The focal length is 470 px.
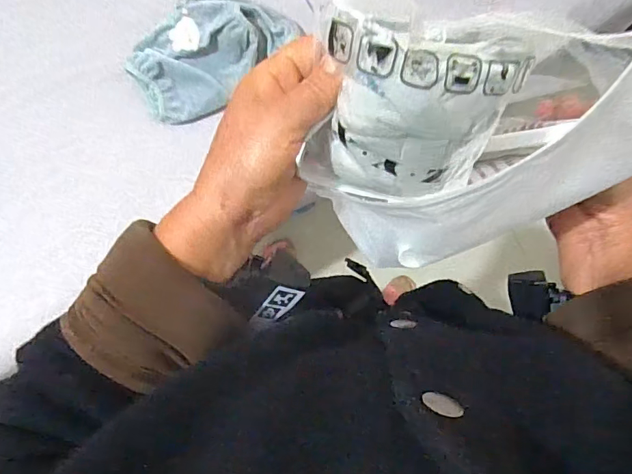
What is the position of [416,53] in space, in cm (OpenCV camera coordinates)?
(4.4, -7.8, 21.7)

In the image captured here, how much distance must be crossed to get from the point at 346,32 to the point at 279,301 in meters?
0.16

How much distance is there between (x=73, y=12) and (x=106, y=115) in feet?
0.44

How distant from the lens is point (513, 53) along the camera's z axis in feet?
0.76

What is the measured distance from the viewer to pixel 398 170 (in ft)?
0.88

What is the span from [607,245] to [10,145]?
76.9 centimetres

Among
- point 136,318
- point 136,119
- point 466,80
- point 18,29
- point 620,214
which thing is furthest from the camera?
point 136,119

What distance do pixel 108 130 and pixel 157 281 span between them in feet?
1.90

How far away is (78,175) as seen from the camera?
752mm

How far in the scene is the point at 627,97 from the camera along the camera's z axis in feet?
0.70

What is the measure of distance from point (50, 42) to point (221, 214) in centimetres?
59.5

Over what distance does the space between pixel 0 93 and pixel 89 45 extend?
0.460ft

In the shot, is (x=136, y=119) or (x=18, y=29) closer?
(x=18, y=29)

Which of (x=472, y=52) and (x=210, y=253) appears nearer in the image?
(x=472, y=52)

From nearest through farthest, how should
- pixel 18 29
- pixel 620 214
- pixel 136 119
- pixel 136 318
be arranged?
1. pixel 136 318
2. pixel 620 214
3. pixel 18 29
4. pixel 136 119

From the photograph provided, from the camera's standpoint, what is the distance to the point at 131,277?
26.6 cm

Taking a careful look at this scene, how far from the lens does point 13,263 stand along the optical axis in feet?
2.45

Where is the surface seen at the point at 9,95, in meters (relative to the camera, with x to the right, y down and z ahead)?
(-0.431, -0.192, 0.702)

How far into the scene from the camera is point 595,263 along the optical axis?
0.35 m

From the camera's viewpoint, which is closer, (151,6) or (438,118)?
(438,118)

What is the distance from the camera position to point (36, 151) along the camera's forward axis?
72.1cm

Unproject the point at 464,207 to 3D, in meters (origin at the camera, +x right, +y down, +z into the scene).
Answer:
(0.075, -0.013, 0.239)

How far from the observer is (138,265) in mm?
269
